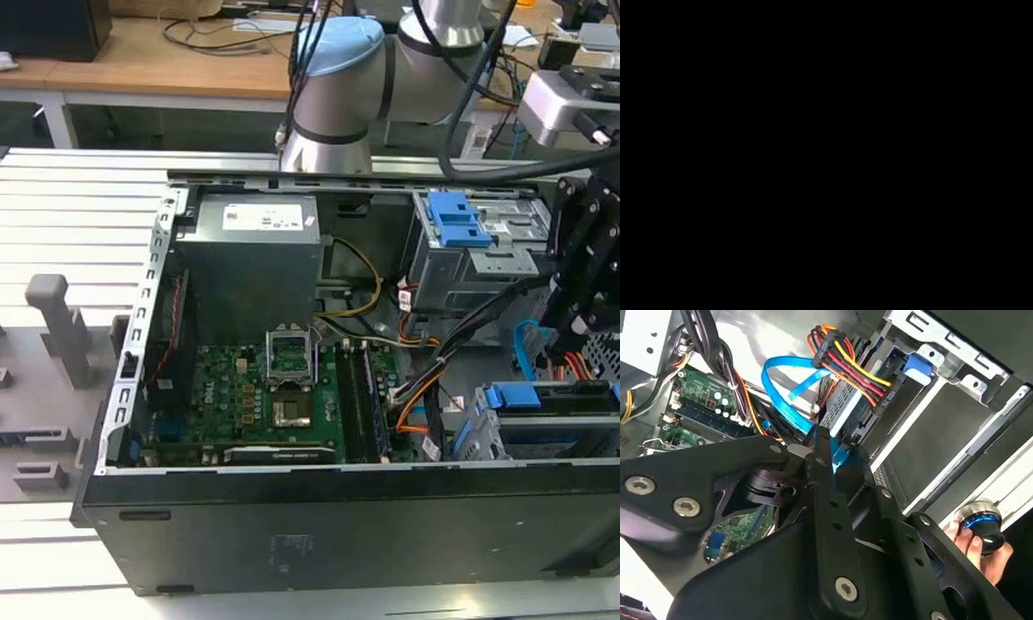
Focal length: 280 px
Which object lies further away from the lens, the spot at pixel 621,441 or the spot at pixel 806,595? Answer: The spot at pixel 621,441
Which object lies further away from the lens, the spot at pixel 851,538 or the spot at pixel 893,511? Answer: The spot at pixel 893,511
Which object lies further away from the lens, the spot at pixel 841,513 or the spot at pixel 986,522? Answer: The spot at pixel 986,522
